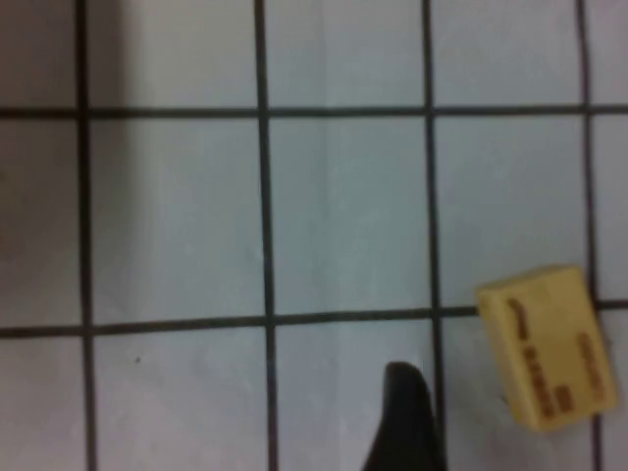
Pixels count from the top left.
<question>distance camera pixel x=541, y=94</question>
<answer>167 mm or so.</answer>
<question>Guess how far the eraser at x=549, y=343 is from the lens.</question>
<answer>About 157 mm.</answer>
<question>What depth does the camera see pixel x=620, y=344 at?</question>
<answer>The depth is 171 mm.</answer>
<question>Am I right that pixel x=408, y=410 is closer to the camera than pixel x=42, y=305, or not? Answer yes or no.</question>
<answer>Yes.</answer>
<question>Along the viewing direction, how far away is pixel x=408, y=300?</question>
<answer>Looks like 163 mm.</answer>
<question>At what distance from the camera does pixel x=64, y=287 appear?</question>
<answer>I'd estimate 151 mm.</answer>
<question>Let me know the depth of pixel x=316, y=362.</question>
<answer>The depth is 160 mm.</answer>
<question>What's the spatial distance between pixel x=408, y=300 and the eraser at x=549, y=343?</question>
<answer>38 mm or so.</answer>
